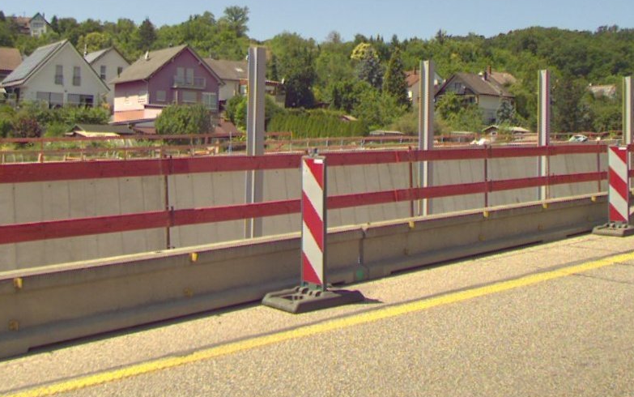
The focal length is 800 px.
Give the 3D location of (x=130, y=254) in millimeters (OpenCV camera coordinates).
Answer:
(-8583, 2469, 36496)

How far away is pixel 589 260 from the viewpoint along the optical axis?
9177mm

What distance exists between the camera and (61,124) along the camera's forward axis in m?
68.2

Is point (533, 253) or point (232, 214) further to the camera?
point (533, 253)

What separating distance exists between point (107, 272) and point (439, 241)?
28.7 metres

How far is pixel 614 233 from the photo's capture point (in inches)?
452

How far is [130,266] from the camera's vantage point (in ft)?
119

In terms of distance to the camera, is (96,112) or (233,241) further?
(96,112)

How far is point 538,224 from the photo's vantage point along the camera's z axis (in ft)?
35.1

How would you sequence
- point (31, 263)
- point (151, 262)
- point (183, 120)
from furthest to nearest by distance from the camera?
point (183, 120), point (151, 262), point (31, 263)

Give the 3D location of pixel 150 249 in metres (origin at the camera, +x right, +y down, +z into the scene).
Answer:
(-7.85, 2.30, 37.30)

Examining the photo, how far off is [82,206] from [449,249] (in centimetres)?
2862

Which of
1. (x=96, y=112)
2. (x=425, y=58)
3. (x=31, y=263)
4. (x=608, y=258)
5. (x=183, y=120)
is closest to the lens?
(x=608, y=258)

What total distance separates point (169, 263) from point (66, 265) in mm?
5342

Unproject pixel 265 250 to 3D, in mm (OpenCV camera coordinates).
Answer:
(-2816, 2609, 42382)

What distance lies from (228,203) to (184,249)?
31.2 metres

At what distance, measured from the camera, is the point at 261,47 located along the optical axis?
1396 cm

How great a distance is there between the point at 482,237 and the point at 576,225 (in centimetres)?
238

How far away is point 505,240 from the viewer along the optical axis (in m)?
9.96

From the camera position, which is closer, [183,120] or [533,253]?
[533,253]

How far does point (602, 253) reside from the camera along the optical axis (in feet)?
31.8

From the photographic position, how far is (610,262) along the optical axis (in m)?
9.14

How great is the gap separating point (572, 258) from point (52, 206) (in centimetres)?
2860
